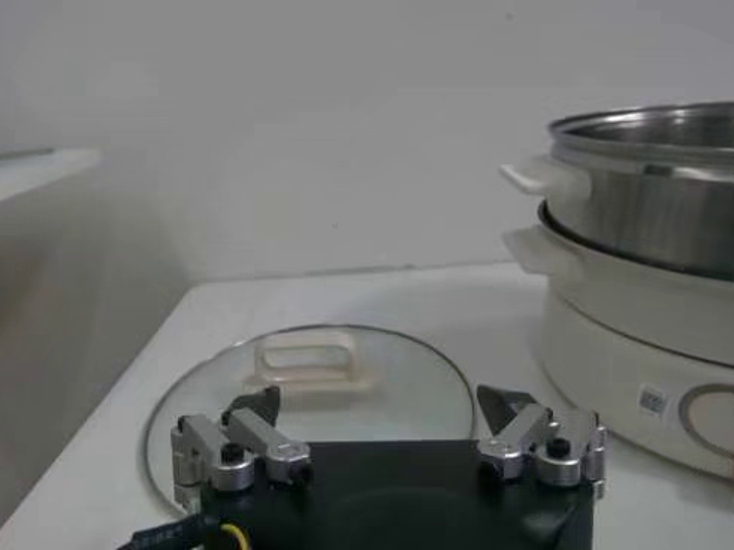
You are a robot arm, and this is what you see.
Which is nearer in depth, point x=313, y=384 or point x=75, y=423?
Point x=313, y=384.
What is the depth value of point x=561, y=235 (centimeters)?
36.8 cm.
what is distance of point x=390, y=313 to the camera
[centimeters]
59.5 cm.
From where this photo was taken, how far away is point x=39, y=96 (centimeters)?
61.9 cm.
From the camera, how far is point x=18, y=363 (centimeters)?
76.1 cm.
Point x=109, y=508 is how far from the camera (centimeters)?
34.2 cm.
